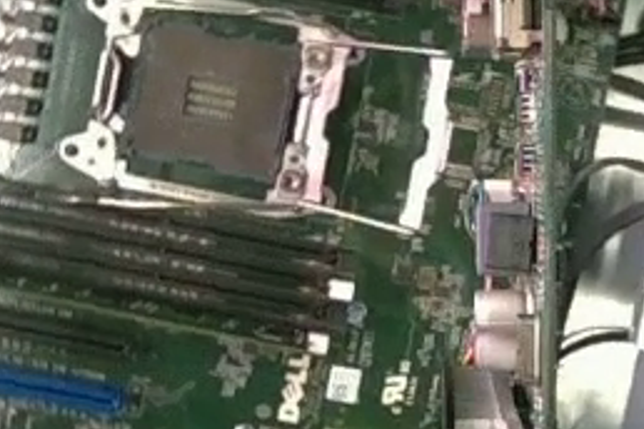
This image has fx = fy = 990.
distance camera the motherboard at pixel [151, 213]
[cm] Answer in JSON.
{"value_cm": 36.1}

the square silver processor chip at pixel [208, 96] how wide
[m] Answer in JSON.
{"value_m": 0.059}

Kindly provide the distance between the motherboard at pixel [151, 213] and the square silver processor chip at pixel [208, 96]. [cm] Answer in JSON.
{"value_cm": 4.8}

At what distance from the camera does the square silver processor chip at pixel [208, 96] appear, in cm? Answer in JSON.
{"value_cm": 36.1}

